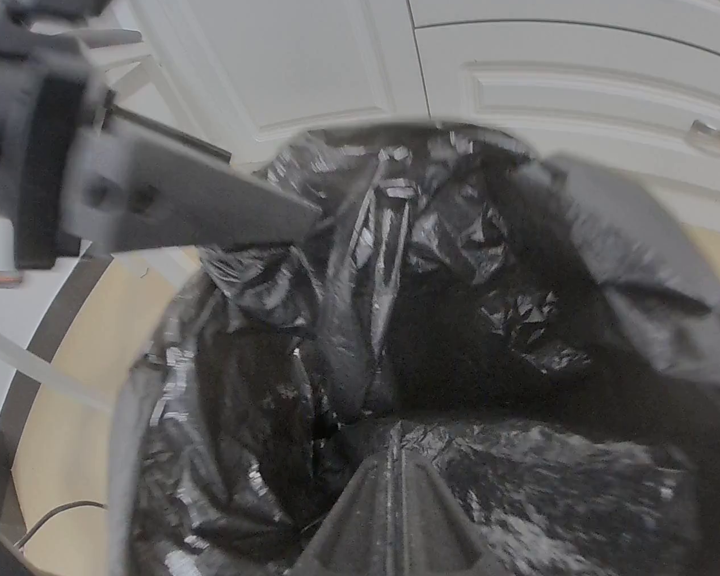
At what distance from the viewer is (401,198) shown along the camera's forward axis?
10.4 cm

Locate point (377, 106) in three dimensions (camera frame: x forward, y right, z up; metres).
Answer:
(0.398, 0.021, 0.268)

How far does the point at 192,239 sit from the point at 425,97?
401 mm

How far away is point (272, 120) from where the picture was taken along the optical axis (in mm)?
493

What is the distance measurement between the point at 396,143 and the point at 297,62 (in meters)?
0.41

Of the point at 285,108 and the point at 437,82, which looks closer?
the point at 437,82

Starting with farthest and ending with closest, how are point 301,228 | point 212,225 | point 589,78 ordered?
point 589,78 > point 301,228 > point 212,225

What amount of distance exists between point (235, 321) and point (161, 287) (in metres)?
0.62

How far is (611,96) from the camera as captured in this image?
234mm

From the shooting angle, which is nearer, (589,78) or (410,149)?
(410,149)

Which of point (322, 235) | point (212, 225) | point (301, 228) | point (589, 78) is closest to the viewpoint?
point (212, 225)

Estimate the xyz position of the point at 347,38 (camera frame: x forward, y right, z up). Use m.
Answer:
(0.323, -0.024, 0.329)

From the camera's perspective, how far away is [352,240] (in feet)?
0.36

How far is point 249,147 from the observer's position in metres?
0.57

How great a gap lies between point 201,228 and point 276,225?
0.02 m

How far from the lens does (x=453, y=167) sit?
0.10 meters

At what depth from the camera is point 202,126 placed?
559mm

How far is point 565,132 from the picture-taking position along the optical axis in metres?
0.30

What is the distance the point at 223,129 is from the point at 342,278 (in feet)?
2.01

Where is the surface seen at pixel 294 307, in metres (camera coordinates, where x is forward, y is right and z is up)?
(0.133, -0.030, -0.009)

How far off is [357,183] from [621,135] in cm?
39.1

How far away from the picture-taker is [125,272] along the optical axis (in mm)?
734

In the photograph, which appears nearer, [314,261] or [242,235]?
[242,235]
